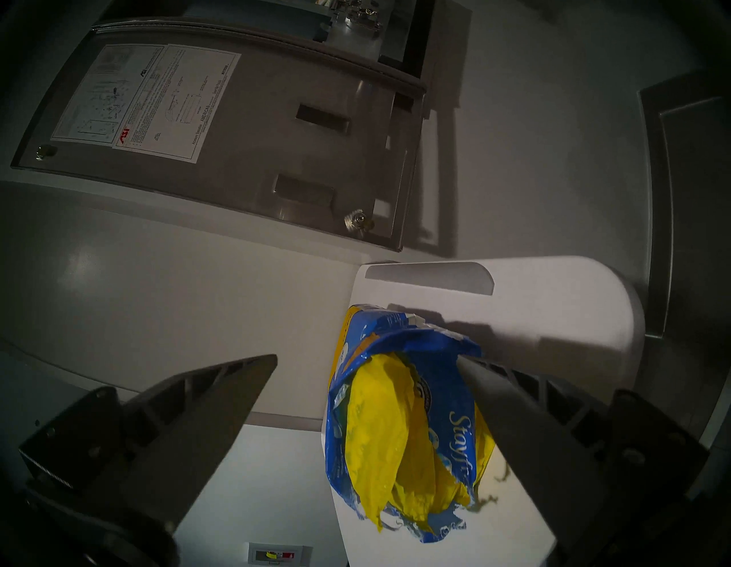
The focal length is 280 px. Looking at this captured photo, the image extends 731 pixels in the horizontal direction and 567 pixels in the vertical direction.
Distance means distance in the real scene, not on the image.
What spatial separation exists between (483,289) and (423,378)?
0.10 m

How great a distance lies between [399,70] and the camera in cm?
43.5

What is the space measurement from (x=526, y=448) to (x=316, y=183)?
0.40 metres

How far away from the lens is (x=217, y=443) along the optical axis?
2.97 inches

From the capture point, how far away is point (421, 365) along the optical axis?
188mm

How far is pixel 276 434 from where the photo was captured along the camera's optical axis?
2.13 metres

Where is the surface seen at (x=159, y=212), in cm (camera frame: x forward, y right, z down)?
(52.2, -42.4, -14.9)

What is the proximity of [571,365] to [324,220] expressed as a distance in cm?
33.4

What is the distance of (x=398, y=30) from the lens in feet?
1.47

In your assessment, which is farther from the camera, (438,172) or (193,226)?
(193,226)

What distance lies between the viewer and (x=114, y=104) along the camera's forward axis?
1.051ft

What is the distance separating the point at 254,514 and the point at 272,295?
2.48 m

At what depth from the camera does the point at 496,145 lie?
52.7cm

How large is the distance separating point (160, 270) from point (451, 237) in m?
0.68

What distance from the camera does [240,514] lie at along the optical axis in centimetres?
204.2

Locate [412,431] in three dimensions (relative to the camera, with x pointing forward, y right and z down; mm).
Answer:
(166, 30, 91)

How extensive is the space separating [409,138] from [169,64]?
41.2 centimetres

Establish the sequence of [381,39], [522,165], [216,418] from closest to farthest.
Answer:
1. [216,418]
2. [381,39]
3. [522,165]

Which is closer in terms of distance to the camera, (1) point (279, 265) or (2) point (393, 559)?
(2) point (393, 559)

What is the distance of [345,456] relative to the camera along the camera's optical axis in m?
0.17

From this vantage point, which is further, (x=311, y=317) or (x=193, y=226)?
(x=311, y=317)

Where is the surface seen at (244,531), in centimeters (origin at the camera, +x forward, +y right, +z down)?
(204.3, -105.9, 217.9)

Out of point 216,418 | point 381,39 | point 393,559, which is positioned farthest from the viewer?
point 381,39
